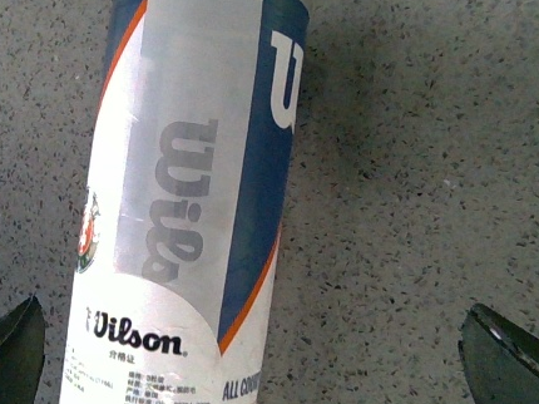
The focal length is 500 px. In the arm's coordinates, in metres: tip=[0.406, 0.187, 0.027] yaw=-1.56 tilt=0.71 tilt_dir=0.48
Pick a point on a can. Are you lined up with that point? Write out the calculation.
Can: pixel (196, 124)
Going straight down, the gripper lands at: (321, 283)
Error right in the image ≈ -0.028 m
Error up in the image ≈ 0.052 m
Image right, in the arm's axes = (cos(yaw), sin(yaw)) = (cos(-1.56), sin(-1.56)) = (0.011, -1.000)
Image up, in the arm's axes = (-sin(yaw), cos(yaw)) = (1.000, 0.011)
Move = error right * image right + error up * image up = -0.028 * (0.011, -1.000) + 0.052 * (1.000, 0.011) = (0.052, 0.029) m
Target = tip + move = (0.406, 0.187) + (0.052, 0.029) = (0.458, 0.216) m
Distance to move = sqrt(0.052^2 + 0.029^2) = 0.060 m
Lined up (within 0.02 m)? 0.060 >= 0.02, so no
